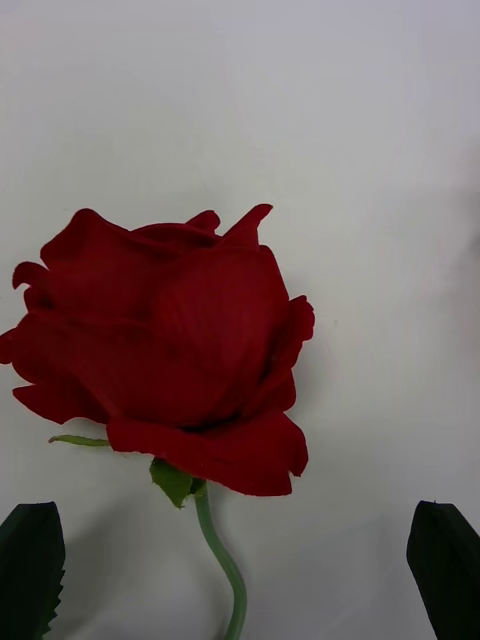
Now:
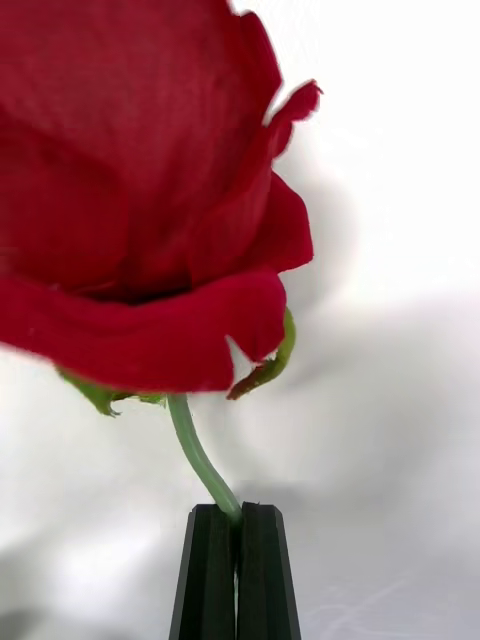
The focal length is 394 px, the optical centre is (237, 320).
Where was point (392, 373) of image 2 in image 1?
[351, 428]
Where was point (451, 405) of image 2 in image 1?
[393, 455]
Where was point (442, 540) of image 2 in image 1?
[392, 568]
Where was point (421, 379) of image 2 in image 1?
[371, 433]
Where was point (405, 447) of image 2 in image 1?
[362, 487]
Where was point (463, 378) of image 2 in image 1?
[401, 434]
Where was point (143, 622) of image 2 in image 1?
out of view
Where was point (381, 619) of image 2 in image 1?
out of view
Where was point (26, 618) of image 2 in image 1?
out of view
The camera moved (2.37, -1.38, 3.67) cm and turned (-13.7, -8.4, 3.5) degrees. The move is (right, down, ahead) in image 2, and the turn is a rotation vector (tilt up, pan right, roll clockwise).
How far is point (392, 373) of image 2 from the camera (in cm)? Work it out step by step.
Same point in image 1: (351, 428)
Lens distortion: small
Corrected for the turn = (351, 428) rotated by (13.7, 8.4, -3.5) degrees = (416, 325)
Parallax in y = 325 - 373 = -48 px
Pixels from centre = 325 - 320 = 5 px
Depth = (focal length × move down - pixels from centre × move ahead) / parallax = (394 × (-1.38) - 5 × 3.67) / (-48) = (-543.72 - 18.35) / (-48) = -562.07 / (-48) = 11.7 cm
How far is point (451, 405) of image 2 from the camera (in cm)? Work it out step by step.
Same point in image 1: (393, 455)
Lens distortion: small
Corrected for the turn = (393, 455) rotated by (13.7, 8.4, -3.5) degrees = (460, 350)
Parallax in y = 350 - 405 = -55 px
Pixels from centre = 350 - 320 = 30 px
Depth = (focal length × move down - pixels from centre × move ahead) / parallax = (394 × (-1.38) - 30 × 3.67) / (-55) = (-543.72 - 110.1) / (-55) = -653.82 / (-55) = 11.9 cm
